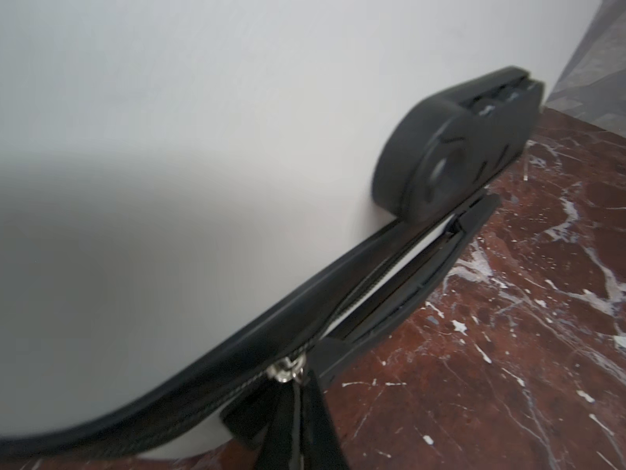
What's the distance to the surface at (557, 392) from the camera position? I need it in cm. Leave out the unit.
18.7
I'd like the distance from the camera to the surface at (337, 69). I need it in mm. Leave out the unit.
51
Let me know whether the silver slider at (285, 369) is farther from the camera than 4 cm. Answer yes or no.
yes
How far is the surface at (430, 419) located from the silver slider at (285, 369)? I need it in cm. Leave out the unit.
14.3
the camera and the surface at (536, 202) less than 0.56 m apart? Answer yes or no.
yes
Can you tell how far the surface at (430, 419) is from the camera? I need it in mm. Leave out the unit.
170
